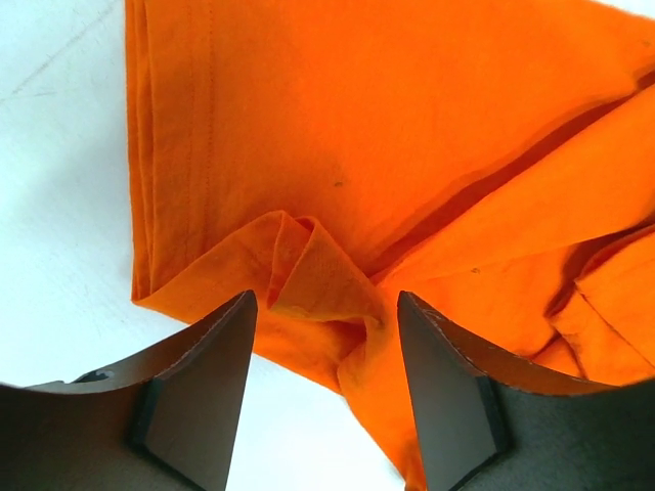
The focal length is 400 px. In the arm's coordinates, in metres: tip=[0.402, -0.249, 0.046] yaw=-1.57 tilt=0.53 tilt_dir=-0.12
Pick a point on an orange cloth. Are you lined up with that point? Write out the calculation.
Orange cloth: at (338, 155)
Where the gripper would land: (323, 284)
Gap right in the picture ≈ 0.007 m
Gap up in the picture ≈ 0.048 m
Picture right, in the arm's axes = (cos(yaw), sin(yaw)) = (cos(-1.57), sin(-1.57)) = (0.001, -1.000)
Picture up, in the arm's axes = (-sin(yaw), cos(yaw)) = (1.000, 0.001)
Move = gap right * picture right + gap up * picture up = 0.007 * (0.001, -1.000) + 0.048 * (1.000, 0.001) = (0.048, -0.007) m
New position = tip + move = (0.402, -0.249) + (0.048, -0.007) = (0.450, -0.256) m
Distance to move = sqrt(0.048^2 + (-0.007)^2) = 0.049 m
Lined up (within 0.02 m)? 0.049 >= 0.02, so no
